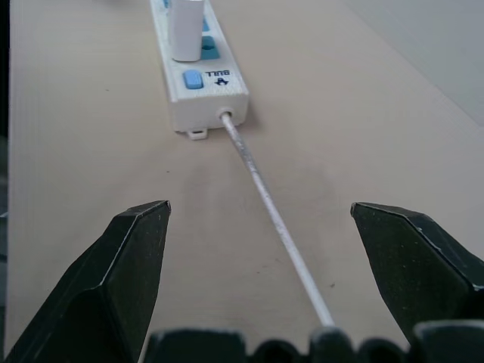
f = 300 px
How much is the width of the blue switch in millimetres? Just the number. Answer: 14
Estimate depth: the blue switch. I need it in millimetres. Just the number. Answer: 220
